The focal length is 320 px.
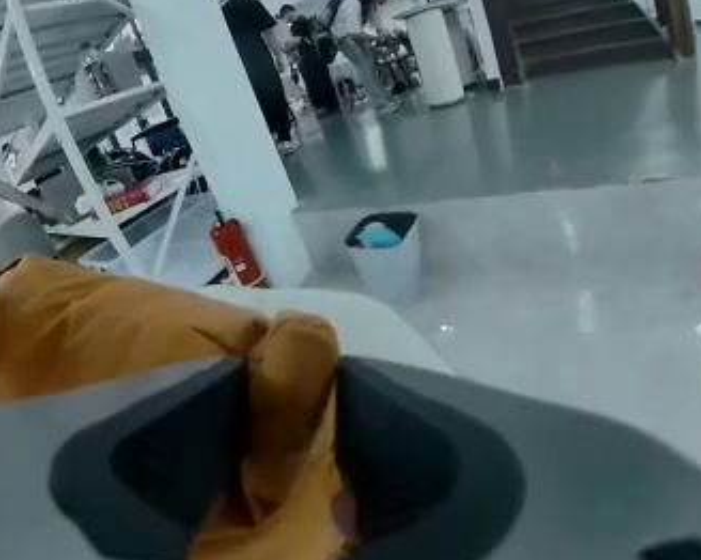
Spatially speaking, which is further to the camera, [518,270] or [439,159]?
[439,159]

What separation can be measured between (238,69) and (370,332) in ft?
3.829

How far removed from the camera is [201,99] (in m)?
0.955

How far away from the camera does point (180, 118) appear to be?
1.013 meters

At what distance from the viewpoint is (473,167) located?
1176mm

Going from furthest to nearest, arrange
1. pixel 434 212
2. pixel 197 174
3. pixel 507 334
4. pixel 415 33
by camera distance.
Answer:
pixel 415 33
pixel 197 174
pixel 434 212
pixel 507 334

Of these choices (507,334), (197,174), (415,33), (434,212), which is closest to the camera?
(507,334)

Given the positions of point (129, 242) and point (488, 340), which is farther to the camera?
point (129, 242)

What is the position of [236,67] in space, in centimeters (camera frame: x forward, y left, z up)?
(101.0, 42.8, 81.4)

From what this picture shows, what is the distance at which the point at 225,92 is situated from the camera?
1007 millimetres

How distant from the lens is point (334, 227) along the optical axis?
1.296m

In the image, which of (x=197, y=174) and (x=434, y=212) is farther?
(x=197, y=174)

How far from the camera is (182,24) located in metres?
0.812

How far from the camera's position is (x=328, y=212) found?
1.264 m

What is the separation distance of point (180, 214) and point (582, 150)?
156.4cm

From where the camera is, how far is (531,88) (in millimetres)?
1876

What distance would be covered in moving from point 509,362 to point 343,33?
3027 mm

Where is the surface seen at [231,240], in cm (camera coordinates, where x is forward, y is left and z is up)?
(115.5, 44.3, 13.8)

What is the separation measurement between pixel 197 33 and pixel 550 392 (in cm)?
156.5

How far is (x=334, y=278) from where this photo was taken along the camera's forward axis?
139.0 cm

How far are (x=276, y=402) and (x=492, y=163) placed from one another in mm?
1280

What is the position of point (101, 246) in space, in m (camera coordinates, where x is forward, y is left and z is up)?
(1.209, 1.126, 0.099)

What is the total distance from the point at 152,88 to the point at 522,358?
1.532m
